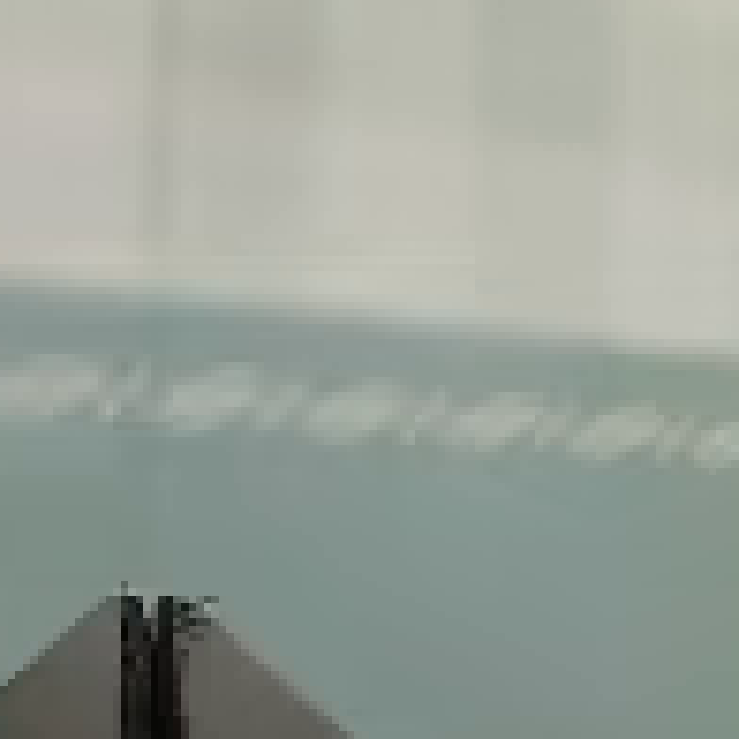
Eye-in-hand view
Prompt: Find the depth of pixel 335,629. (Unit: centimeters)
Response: 36.4 centimeters

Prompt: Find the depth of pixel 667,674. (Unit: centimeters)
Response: 41.1 centimeters

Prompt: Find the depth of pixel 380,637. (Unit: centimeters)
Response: 37.0 centimeters

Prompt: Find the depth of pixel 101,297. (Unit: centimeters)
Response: 34.0 centimeters

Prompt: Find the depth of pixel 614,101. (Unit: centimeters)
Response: 41.4 centimeters

